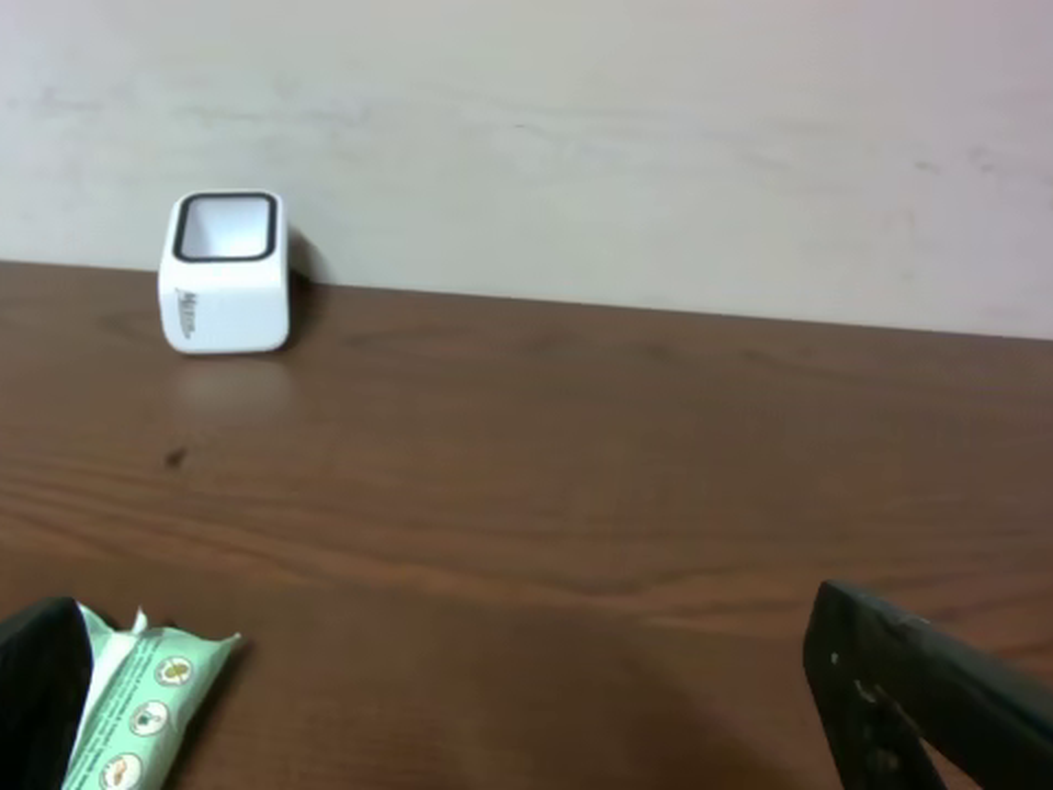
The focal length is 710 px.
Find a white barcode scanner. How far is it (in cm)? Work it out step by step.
Pixel: (224, 266)
Edge pixels: (159, 272), (286, 272)
Size in the image = 286 − 159 = 127 px
True size ≈ 8.7 cm
Depth = focal length × true size / size in the image = 710 × 8.7 / 127 = 48.6 cm
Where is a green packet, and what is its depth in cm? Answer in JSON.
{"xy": [156, 670], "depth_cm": 25.4}
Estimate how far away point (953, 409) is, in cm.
47.9
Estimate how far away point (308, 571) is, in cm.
33.4
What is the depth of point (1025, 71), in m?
0.487
